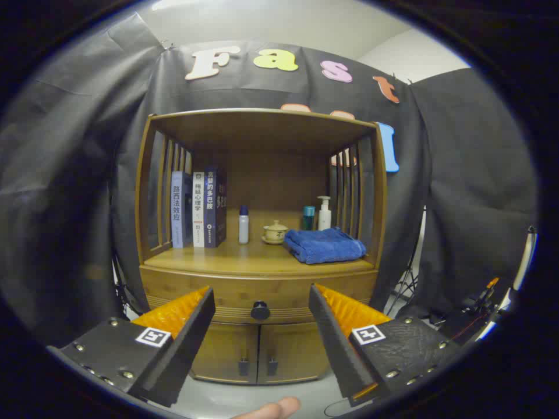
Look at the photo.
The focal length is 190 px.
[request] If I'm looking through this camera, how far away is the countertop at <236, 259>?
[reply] Somewhere near 44.6 centimeters.
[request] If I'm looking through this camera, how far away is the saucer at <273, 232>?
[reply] Somewhere near 60.1 centimeters.
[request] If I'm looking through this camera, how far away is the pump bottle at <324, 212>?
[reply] Somewhere near 65.8 centimeters.
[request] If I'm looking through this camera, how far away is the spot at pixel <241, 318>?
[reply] Somewhere near 34.2 centimeters.
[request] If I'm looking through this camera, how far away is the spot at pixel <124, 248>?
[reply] Somewhere near 55.5 centimeters.
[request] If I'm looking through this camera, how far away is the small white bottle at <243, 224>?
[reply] Somewhere near 60.1 centimeters.
